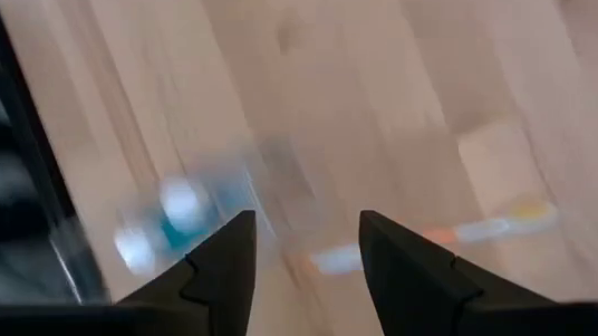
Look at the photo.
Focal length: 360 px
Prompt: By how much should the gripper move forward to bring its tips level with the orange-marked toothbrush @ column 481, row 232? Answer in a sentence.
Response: Only counting the approach direction, the orange-marked toothbrush @ column 481, row 232 is forward of the fingertip plane by 5 in.

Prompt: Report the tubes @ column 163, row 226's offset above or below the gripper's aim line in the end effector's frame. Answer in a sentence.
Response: The TCP, moving up or down in the gripper's own frame to center on the tubes @ column 163, row 226, needs to go 4 in down.

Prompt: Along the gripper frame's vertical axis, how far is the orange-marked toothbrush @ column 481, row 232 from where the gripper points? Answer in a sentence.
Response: The TCP, moving up or down in the gripper's own frame to center on the orange-marked toothbrush @ column 481, row 232, needs to go 3 in down.

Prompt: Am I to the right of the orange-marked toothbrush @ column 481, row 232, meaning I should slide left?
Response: no

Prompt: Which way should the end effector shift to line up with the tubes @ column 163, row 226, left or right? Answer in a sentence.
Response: To line up with the tubes @ column 163, row 226, the gripper must shift left.

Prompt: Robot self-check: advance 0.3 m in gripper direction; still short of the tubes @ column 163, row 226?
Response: no

